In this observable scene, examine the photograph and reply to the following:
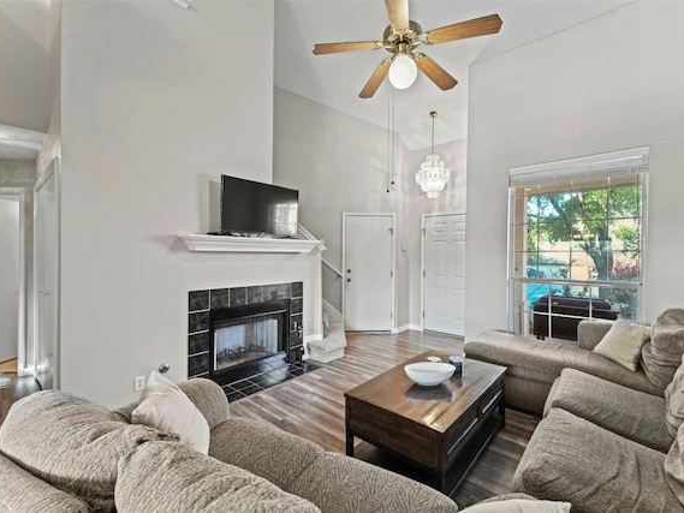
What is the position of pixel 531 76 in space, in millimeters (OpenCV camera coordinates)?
(2059, -1950, 3538)

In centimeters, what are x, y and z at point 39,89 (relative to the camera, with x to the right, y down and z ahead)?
(-263, -145, 296)

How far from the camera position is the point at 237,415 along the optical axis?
2.70 meters

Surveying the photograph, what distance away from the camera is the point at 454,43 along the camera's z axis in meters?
3.81

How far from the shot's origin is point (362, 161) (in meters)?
5.46

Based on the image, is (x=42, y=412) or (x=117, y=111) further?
(x=117, y=111)

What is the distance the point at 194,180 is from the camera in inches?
120

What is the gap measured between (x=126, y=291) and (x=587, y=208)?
4.27m

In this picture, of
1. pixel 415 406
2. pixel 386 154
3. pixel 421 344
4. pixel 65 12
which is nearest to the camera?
pixel 415 406

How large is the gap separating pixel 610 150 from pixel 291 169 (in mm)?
3661

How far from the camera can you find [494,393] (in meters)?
2.29

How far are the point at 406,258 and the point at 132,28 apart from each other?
461 centimetres

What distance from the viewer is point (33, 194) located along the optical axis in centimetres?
378

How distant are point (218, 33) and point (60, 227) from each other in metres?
2.27

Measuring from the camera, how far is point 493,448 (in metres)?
2.20

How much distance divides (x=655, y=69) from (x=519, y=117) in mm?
1116

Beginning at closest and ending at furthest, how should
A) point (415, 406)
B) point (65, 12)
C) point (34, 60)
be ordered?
1. point (415, 406)
2. point (65, 12)
3. point (34, 60)

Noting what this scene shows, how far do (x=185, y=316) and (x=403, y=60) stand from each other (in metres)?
2.69

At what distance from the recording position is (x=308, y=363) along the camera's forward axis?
3914 mm

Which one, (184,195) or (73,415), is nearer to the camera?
(73,415)

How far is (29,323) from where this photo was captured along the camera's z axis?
145 inches

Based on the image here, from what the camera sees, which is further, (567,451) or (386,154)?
(386,154)

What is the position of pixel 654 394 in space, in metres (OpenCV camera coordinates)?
(2.07, 0.91, 2.14)
